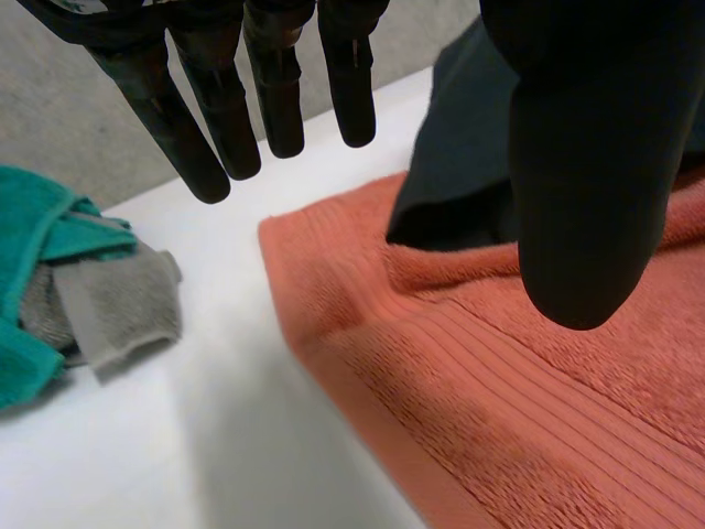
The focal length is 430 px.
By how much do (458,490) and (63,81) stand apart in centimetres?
66.1

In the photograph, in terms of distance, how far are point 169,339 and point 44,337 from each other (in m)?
0.069

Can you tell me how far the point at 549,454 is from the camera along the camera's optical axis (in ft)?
0.458

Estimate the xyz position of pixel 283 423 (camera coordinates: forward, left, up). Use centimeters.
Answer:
(18.9, 3.1, -6.8)

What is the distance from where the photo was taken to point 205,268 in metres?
0.339

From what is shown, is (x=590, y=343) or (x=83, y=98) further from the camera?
(x=83, y=98)

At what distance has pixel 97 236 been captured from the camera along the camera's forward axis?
319 mm

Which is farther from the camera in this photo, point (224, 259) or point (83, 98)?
point (83, 98)

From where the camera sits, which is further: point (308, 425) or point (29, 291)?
point (29, 291)

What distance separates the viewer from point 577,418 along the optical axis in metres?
0.148

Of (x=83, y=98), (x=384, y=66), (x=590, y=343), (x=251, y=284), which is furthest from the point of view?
(x=384, y=66)

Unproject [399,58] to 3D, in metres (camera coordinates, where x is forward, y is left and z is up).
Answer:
(0.792, -0.084, 0.385)

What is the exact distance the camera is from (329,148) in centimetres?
52.6

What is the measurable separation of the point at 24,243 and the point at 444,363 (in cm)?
27.6

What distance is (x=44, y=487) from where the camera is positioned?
0.625 feet

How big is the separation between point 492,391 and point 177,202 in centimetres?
46.8

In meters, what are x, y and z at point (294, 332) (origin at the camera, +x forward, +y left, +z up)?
(0.235, 0.032, -0.035)

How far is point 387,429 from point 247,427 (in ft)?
0.215

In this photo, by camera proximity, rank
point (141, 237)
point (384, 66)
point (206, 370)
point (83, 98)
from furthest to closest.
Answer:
point (384, 66) → point (83, 98) → point (141, 237) → point (206, 370)

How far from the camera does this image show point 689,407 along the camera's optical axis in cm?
14.0

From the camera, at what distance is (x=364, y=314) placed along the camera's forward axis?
0.748 ft

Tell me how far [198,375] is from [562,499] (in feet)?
0.583

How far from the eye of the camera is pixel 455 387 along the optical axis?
0.172 m
